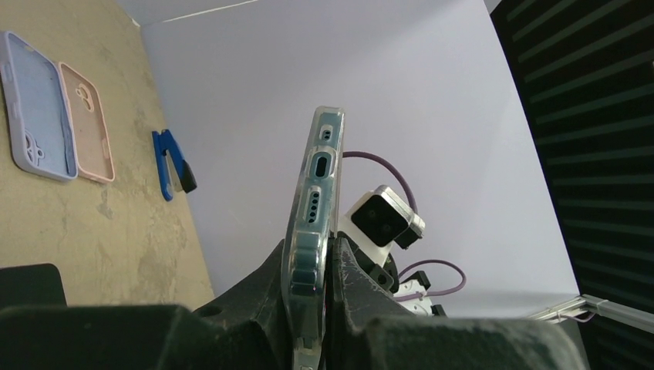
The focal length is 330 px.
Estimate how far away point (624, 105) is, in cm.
183.3
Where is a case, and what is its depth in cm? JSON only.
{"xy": [94, 159], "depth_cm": 43.3}
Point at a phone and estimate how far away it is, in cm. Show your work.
Position in the image: (311, 229)
Edge pixels: (286, 235), (328, 240)
Size in the image = √((328 − 286)² + (240 − 235)²) = 42 px
Physical size ≈ 1.2 cm
Depth = focal length × physical size ÷ size in the image = 330 × 1.2 ÷ 42 = 9.4 cm
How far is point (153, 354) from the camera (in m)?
0.03
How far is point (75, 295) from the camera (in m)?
0.34
